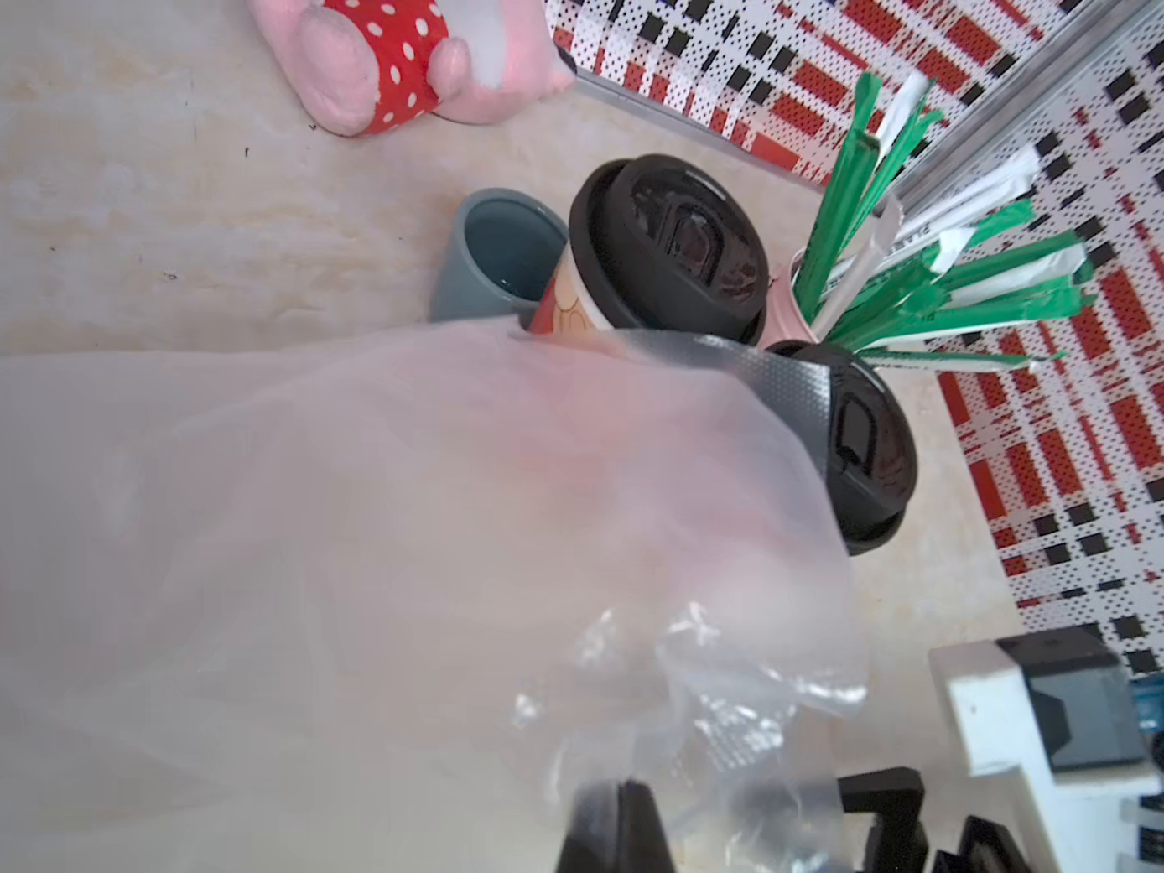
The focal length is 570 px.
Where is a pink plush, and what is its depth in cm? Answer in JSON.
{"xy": [380, 60], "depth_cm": 32.2}
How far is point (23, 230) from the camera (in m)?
0.264
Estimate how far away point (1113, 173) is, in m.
0.562
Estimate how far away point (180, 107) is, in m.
0.321
